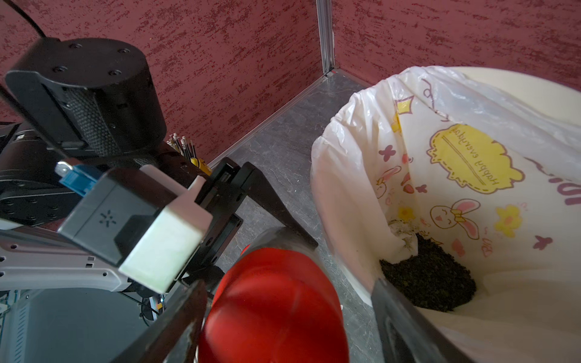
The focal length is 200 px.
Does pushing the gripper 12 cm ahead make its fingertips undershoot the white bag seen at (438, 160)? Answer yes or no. yes
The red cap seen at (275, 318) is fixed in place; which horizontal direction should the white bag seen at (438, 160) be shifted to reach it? left
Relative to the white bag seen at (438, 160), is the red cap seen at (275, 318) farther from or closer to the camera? closer
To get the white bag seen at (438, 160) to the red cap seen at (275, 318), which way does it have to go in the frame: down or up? down
